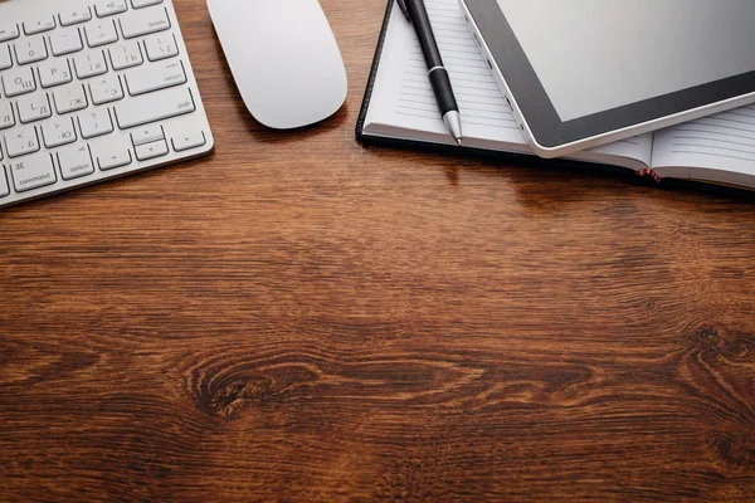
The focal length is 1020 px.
### Give the depth of the shift key at 155,107 relative to the camera. Measure in cm. Leave out the unit.
51.6

### Roughly how long would you say the shift key at 155,107 is, in cm? Leave out the unit.
4.0

